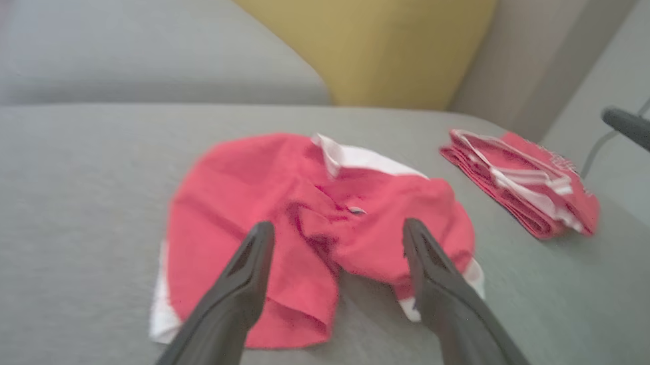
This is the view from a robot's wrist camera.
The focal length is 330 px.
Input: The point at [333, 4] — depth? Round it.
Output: 75 centimetres
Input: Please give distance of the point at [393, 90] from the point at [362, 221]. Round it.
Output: 57 centimetres
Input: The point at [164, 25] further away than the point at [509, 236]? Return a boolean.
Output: true
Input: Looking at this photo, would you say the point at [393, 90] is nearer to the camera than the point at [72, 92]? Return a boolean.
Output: false
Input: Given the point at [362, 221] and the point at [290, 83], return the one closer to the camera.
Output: the point at [362, 221]
